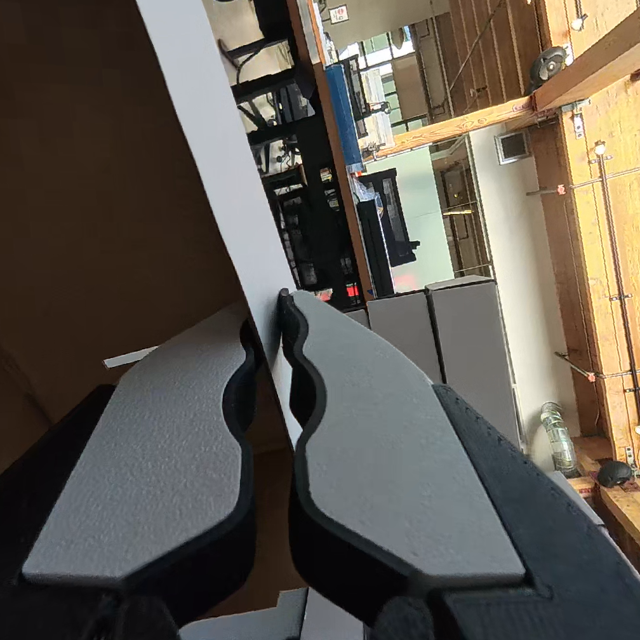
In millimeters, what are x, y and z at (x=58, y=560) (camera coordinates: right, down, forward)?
(-34, 31, 62)

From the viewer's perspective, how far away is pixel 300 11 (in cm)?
159.2

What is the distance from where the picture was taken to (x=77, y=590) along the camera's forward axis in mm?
59

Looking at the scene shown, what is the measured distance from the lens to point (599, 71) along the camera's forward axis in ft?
15.339

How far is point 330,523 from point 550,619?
1.08 inches

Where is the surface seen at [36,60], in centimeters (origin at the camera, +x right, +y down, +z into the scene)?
(-6.4, -5.8, 10.9)

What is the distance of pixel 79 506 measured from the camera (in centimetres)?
6.8

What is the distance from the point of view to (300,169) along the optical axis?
222.1 centimetres

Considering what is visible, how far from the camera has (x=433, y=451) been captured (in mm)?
83

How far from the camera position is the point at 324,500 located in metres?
0.073

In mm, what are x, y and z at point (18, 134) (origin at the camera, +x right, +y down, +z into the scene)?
(-73, -45, 118)

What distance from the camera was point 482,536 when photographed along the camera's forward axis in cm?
7.0

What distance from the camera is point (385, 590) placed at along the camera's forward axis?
0.066 m
